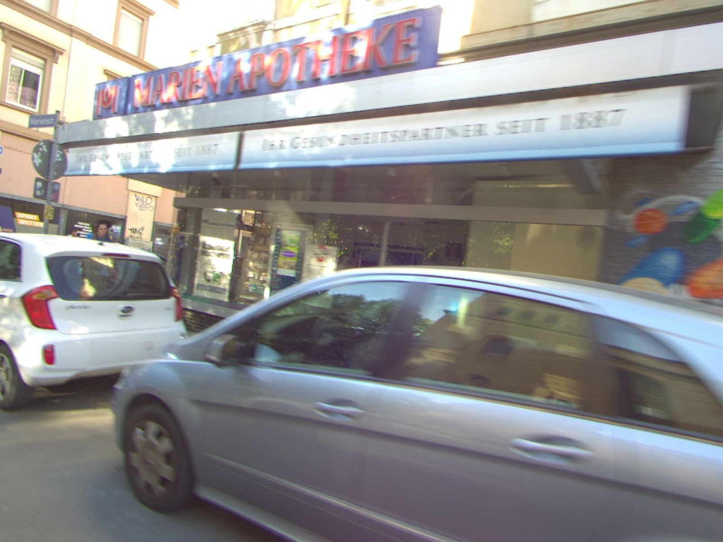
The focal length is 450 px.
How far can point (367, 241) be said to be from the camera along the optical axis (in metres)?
13.1

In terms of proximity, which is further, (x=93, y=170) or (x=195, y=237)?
(x=195, y=237)

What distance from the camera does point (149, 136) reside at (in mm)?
6825

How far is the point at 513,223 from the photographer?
4.99m

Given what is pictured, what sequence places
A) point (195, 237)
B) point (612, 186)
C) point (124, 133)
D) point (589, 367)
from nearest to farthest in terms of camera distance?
point (589, 367) → point (612, 186) → point (124, 133) → point (195, 237)

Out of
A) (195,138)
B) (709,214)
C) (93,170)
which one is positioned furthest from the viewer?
(93,170)

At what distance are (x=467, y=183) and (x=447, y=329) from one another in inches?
193

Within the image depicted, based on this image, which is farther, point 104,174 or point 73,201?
point 73,201

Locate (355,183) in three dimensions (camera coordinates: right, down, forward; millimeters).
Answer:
(-93, -1474, 7853)

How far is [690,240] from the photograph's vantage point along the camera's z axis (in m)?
4.12

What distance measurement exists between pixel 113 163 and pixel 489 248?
233 inches

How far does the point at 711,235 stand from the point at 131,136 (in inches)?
296

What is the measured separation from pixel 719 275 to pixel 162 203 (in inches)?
929

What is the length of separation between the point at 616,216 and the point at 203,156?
16.4 feet

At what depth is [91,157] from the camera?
25.3 feet

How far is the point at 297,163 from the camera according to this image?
4.96m

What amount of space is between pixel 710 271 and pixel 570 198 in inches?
69.7

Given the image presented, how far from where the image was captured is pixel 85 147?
8.30 metres

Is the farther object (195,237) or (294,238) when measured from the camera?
(195,237)

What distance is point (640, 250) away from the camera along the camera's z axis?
4359 millimetres

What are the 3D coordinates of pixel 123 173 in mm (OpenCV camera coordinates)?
(-3575, -1413, 7043)

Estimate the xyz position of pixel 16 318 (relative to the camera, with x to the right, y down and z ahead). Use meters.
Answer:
(-2.89, 0.39, 3.96)

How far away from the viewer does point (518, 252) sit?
576 cm
